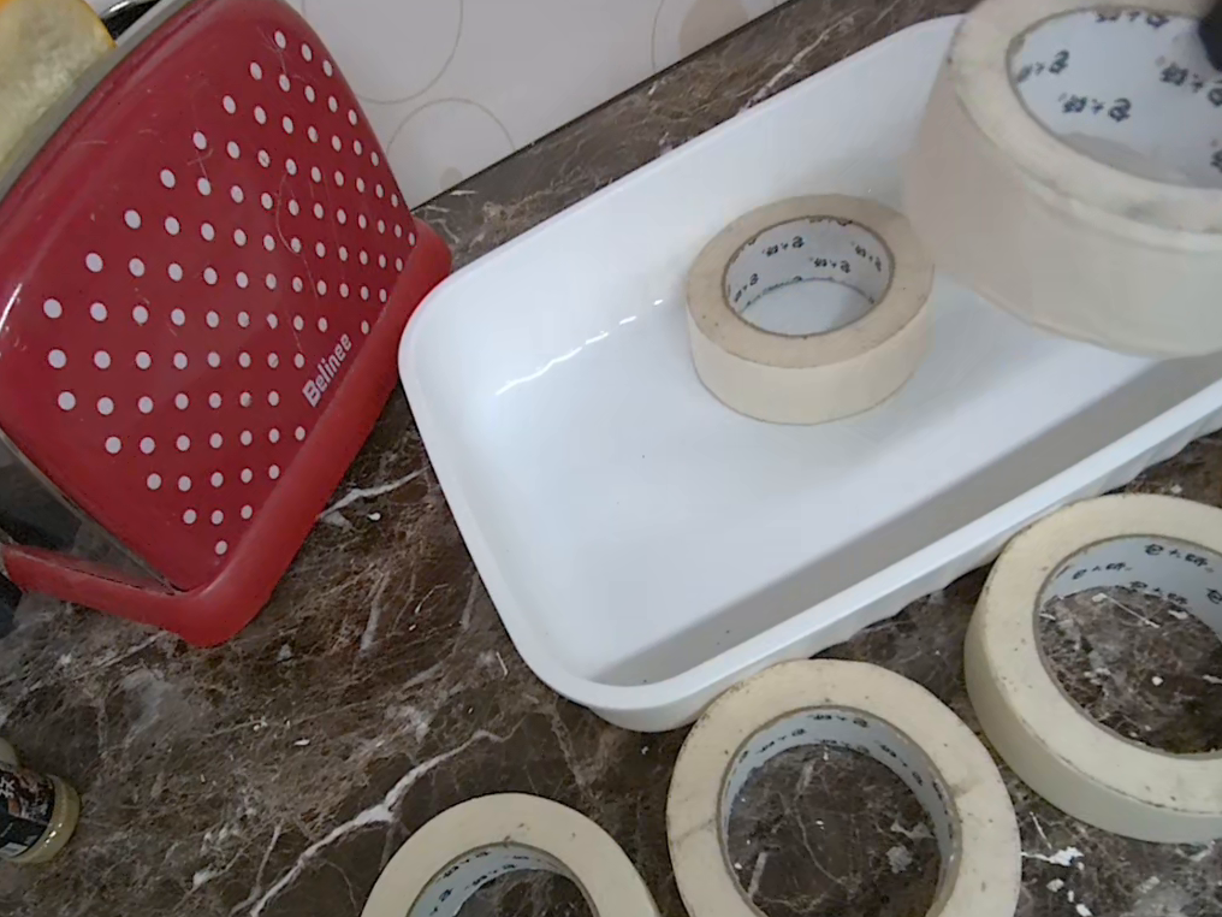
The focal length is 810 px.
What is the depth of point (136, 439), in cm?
33.7
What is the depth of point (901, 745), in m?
0.29
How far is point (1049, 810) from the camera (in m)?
0.30
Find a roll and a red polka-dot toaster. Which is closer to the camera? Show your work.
Roll: at (1175, 549), depth ~ 30.2 cm
Red polka-dot toaster: at (197, 273), depth ~ 34.8 cm
Depths: 30.2 < 34.8
Answer: roll
